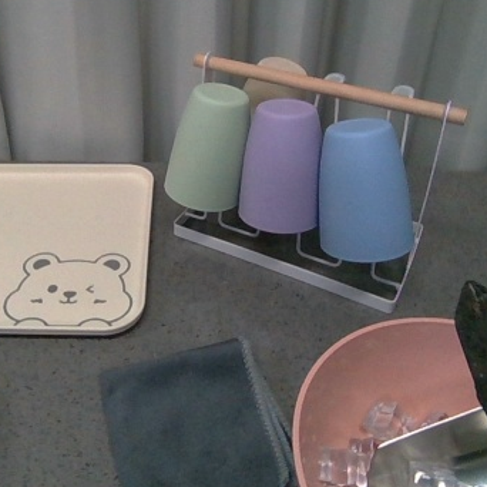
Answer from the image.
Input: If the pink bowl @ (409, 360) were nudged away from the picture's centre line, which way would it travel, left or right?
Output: right
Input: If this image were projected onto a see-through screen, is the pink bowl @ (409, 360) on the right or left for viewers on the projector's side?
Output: right
